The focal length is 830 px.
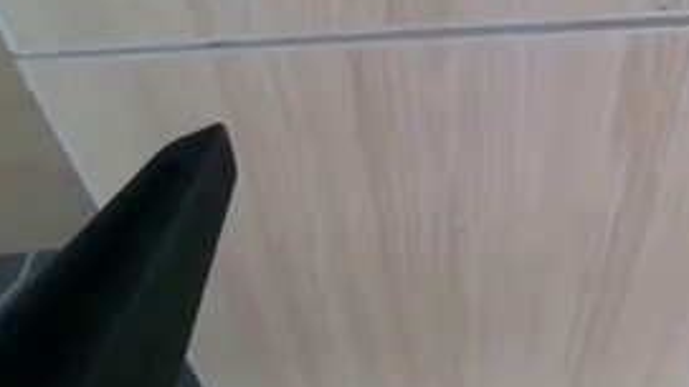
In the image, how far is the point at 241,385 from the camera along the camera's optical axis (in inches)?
28.88

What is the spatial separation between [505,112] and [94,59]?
0.23 metres

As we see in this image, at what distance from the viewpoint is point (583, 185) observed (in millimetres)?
537

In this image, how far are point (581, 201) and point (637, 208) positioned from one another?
4.1cm

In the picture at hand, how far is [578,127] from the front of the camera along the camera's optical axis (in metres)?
0.50

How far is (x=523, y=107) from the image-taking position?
1.607ft

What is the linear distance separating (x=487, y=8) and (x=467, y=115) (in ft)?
0.26

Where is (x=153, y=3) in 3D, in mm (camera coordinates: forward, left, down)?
(432, 91, -94)

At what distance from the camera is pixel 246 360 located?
699 mm

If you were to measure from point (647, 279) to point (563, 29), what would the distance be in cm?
25.5

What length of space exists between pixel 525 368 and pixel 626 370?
9.7cm

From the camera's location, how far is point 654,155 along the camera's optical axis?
51.4 cm

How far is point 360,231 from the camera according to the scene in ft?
1.89

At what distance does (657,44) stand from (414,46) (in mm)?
138

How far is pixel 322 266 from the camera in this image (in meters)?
0.60

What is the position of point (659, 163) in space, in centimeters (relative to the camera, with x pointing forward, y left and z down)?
(52.0, -20.7, -2.0)

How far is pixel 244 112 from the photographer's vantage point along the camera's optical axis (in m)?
0.50

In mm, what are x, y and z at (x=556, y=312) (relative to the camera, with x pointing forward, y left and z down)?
(649, -170, 96)

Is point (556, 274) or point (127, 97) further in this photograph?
point (556, 274)

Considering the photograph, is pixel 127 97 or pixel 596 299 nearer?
pixel 127 97
